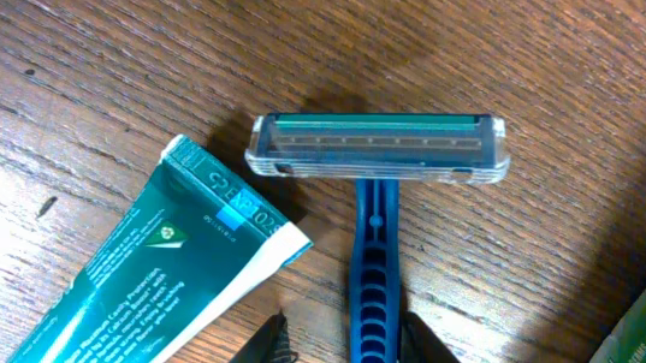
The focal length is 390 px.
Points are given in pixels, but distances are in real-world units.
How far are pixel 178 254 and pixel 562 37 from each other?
0.089 metres

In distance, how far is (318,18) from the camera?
77 mm

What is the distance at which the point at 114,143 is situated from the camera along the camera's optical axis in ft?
0.276

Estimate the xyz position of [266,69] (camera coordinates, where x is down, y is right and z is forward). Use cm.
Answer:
(-2.2, -1.1, 8.0)

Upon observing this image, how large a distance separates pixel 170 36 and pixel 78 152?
31mm

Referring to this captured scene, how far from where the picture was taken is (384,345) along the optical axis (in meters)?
0.089

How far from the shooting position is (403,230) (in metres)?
0.089

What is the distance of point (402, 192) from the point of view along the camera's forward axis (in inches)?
3.39

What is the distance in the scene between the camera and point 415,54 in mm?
78

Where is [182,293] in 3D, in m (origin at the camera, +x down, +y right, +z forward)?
(0.023, -0.029, 0.081)

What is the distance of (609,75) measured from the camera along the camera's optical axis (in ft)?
0.258

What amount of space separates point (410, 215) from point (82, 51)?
75 mm

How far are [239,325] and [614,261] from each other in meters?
0.093

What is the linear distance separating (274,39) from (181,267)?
0.049 meters

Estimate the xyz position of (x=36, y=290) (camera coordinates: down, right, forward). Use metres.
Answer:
(0.026, -0.067, 0.094)

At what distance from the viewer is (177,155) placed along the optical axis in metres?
0.080

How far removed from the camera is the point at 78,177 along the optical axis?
0.086 meters
